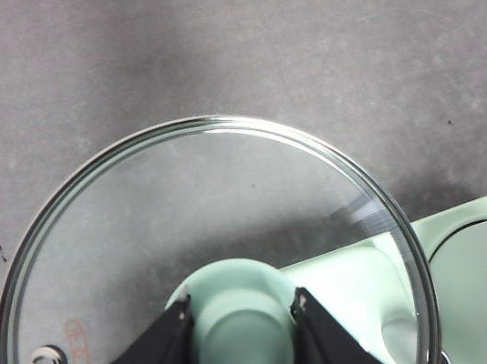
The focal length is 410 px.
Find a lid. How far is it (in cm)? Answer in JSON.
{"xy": [192, 192], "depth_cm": 39.5}
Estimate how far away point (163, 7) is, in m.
0.431
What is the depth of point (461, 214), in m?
0.372
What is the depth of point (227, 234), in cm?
39.2
